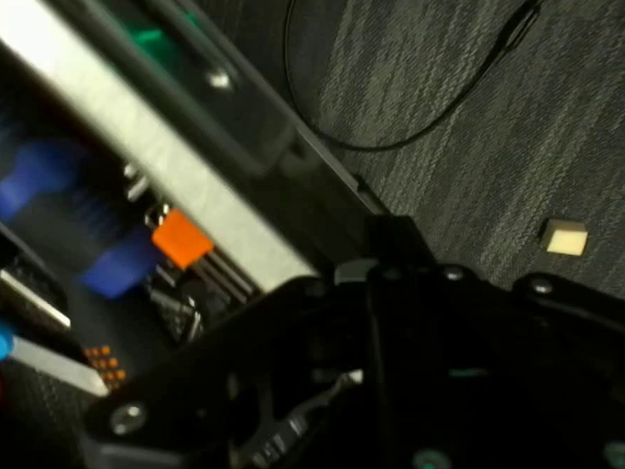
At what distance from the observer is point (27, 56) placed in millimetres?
150

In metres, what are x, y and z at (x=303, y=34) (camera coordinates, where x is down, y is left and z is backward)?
(-0.366, 0.017, -0.950)

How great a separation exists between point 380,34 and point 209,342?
913 millimetres

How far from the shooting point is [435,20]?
89.4 centimetres

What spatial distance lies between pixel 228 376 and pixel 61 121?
122 mm

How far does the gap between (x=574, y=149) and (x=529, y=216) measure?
0.154 metres

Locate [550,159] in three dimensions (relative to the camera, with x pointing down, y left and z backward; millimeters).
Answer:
(-143, -456, -990)

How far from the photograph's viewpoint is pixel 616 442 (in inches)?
2.75

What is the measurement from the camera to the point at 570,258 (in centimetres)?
107.1

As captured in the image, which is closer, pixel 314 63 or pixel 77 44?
pixel 77 44

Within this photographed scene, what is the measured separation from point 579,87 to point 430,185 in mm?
316

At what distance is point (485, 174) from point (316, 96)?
36.6 centimetres

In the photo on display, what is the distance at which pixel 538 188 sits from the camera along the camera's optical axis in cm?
102.0

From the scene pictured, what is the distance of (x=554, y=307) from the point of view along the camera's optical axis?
11.2 cm

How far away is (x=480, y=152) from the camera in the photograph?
1.011 meters

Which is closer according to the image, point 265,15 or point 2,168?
point 2,168

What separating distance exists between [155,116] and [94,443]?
0.315 ft

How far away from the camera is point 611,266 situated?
1061 millimetres

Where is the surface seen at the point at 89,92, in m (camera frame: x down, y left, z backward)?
(-0.041, 0.064, -0.150)

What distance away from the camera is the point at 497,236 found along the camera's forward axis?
3.538ft

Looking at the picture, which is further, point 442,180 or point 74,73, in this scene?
point 442,180
